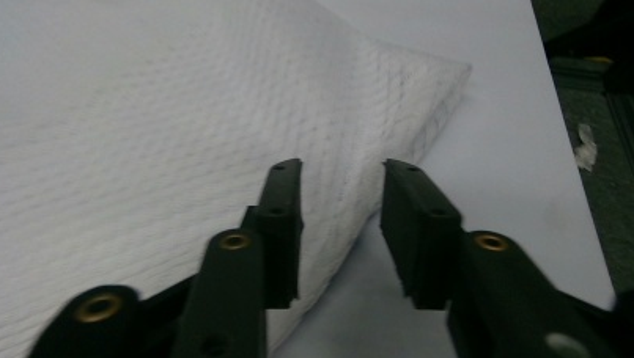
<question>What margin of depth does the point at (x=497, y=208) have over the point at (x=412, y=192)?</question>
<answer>about 43 mm</answer>
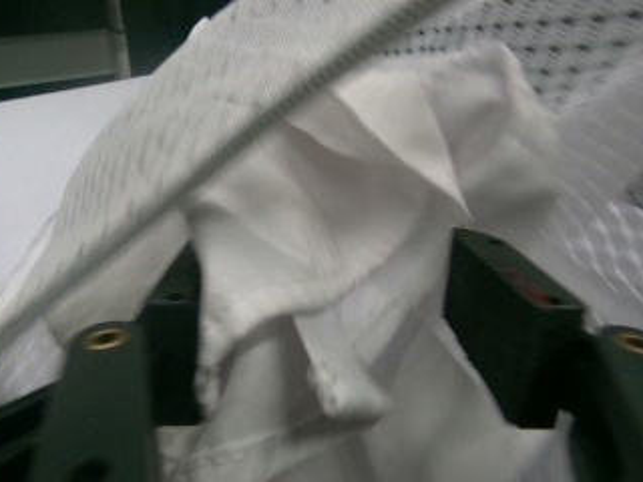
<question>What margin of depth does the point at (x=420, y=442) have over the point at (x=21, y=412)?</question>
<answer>about 99 mm</answer>
